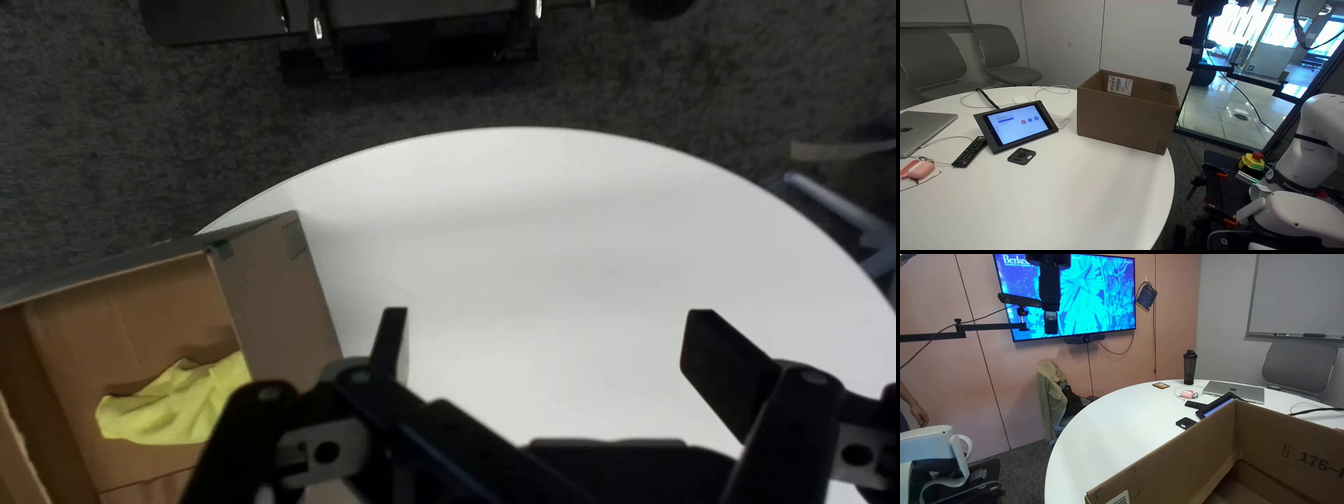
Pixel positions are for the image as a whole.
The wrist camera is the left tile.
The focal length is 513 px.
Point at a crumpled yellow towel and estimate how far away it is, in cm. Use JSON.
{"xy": [178, 409], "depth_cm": 60.4}
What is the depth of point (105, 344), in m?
0.624
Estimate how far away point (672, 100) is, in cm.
140.5
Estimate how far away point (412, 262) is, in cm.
64.5
